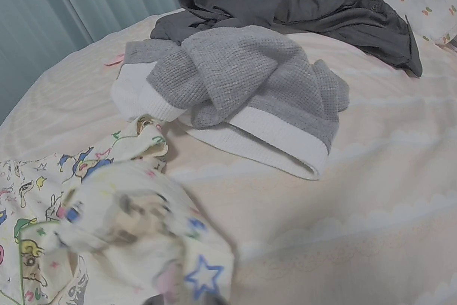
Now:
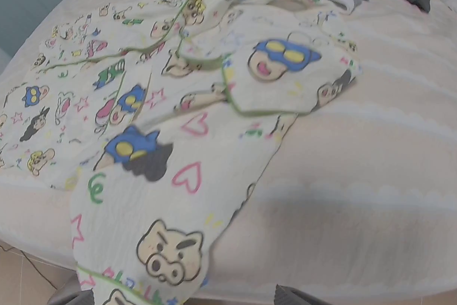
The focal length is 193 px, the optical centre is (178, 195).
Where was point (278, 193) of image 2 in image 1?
out of view
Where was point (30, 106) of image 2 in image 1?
out of view
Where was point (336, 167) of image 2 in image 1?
out of view
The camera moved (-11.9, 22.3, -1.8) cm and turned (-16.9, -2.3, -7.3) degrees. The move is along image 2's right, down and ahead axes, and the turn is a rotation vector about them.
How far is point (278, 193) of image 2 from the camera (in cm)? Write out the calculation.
Same point in image 1: out of view, so can't triangulate
Depth ≈ 12.8 cm
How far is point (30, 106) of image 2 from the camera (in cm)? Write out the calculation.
Same point in image 1: out of view, so can't triangulate
Depth ≈ 26.7 cm
